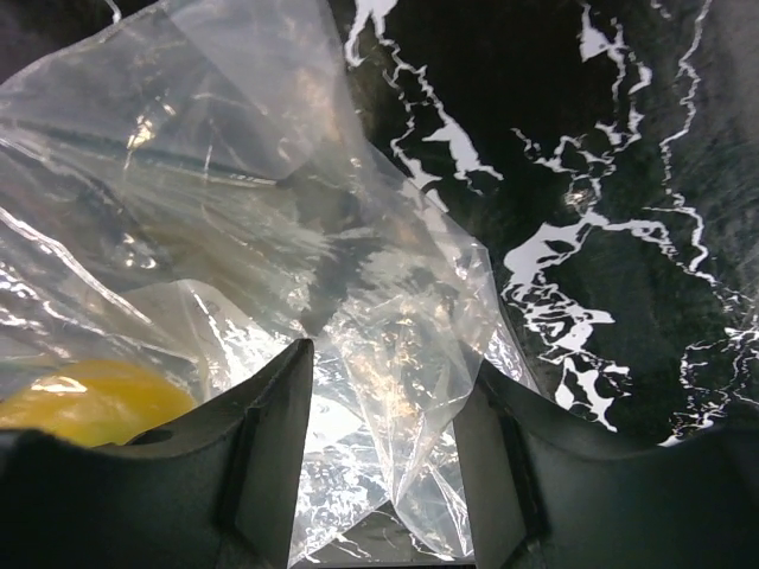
### Give me the fingertip distance to the yellow fruit at <96, 402>. Report lengths in centimeters. No need to be exact. Tell me briefly.
About 8 cm from the yellow fruit at <96, 402>.

